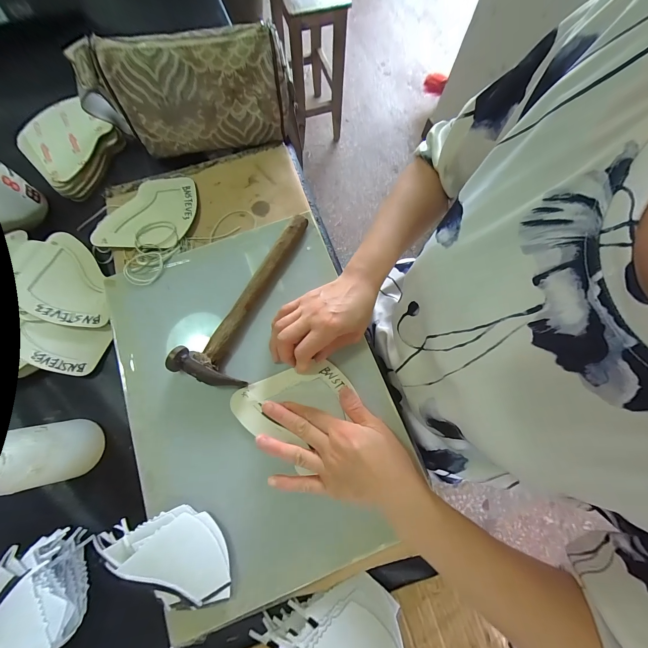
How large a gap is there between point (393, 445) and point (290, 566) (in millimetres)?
158

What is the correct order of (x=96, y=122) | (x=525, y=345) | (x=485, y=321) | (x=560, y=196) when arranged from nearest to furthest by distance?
(x=560, y=196) → (x=525, y=345) → (x=485, y=321) → (x=96, y=122)

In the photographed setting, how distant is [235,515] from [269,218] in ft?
1.246

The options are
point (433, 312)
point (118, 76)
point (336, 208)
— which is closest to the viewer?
point (433, 312)

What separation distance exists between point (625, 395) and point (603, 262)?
0.072 metres

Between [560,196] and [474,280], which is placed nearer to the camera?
[560,196]

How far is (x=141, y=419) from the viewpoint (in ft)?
1.071

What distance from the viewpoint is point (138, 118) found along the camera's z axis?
15.45 inches

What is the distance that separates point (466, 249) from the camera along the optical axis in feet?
0.706

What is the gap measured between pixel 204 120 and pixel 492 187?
1.344ft

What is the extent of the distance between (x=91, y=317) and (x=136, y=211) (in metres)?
0.168

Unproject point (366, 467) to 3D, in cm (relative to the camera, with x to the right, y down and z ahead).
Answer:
(4.0, 13.6, 26.8)

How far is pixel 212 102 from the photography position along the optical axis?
39.3cm

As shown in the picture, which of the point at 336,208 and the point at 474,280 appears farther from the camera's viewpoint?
the point at 336,208

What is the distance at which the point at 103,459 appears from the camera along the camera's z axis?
1.147 feet

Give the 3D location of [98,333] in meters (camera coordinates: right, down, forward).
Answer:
(-0.303, 0.013, 0.380)

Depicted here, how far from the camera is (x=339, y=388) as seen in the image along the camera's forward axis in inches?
12.86

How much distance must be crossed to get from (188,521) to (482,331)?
1.082 feet

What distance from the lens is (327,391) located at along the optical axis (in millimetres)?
327

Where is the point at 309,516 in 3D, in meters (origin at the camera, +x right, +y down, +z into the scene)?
(-0.015, 0.210, 0.308)

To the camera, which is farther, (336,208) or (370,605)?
(336,208)

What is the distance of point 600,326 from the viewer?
159 mm

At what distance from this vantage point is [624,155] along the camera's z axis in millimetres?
149
